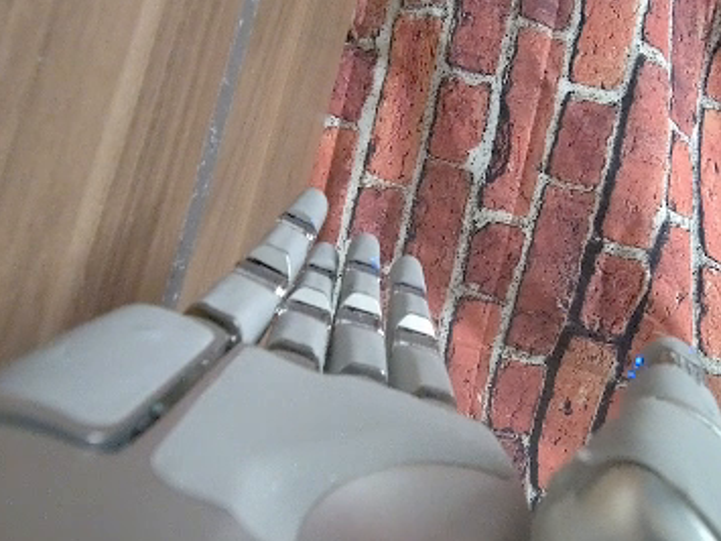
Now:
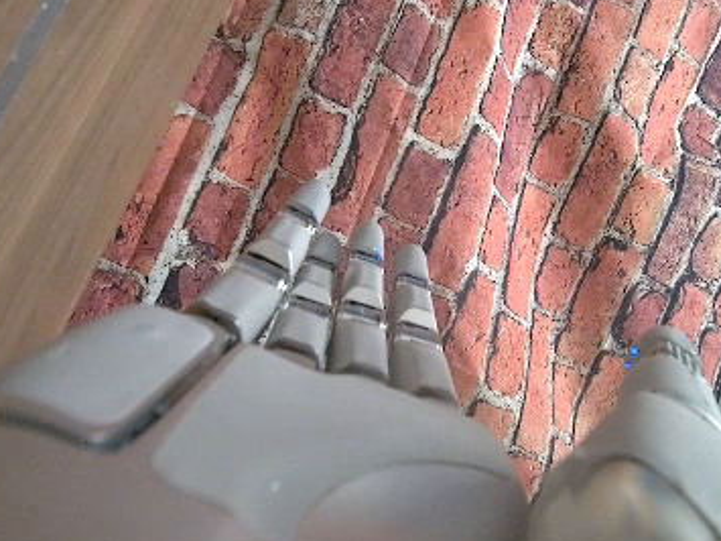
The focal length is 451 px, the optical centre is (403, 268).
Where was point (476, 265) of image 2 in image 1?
[665, 215]
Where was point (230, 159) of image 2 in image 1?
[380, 160]
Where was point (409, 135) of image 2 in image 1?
[563, 86]
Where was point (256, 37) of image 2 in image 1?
[385, 29]
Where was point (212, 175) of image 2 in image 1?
[365, 180]
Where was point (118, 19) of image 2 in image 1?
[286, 30]
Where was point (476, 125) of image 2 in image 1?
[640, 54]
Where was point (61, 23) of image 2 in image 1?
[252, 39]
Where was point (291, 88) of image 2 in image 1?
[428, 71]
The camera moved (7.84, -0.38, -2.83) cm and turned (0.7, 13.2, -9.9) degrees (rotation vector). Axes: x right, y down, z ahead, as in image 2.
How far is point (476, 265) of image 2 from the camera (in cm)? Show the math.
Same point in image 1: (665, 215)
Lens distortion: small
With the camera's turn undone = (665, 215) rotated by (-0.7, -13.2, 9.9) degrees = (545, 258)
Parallax in x = 545 - 476 = 69 px
Pixels from centre = 545 - 403 = 142 px
Depth = (focal length * move right - pixels from centre * move ahead) / parallax = (451 * 7.84 - 142 * (-2.83)) / 69 = (3535.84 - (-401.86)) / 69 = 3937.7 / 69 = 57.1 cm
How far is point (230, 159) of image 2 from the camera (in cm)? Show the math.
Same point in image 1: (380, 160)
Lens distortion: small, but non-square pixels can throw off triangulation
Depth: about 53.5 cm
